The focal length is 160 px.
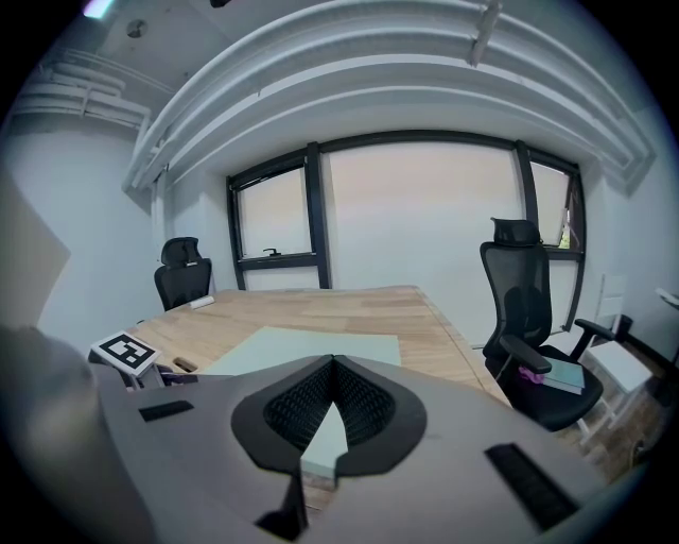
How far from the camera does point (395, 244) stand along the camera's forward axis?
3.437 ft

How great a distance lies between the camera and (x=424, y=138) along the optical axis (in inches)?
32.43

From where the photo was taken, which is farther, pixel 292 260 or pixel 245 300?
pixel 292 260

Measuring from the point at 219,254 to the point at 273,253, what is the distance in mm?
471

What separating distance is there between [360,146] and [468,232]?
0.968 m

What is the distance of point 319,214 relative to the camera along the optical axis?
1049mm

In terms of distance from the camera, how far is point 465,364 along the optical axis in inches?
9.27

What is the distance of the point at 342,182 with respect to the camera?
3.429ft

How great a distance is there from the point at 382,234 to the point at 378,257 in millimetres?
164

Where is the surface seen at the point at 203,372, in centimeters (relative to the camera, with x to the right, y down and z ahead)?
(-30.2, 21.7, 26.6)

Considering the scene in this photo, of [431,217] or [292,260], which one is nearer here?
[431,217]

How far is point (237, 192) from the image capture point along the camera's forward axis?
1225 millimetres

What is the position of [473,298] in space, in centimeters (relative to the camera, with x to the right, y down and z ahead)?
(100.9, 16.0, 97.0)

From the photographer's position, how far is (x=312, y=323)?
19.42 inches

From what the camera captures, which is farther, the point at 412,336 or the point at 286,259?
the point at 286,259

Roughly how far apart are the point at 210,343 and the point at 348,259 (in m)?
0.948

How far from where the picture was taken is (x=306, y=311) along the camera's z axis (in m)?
0.589
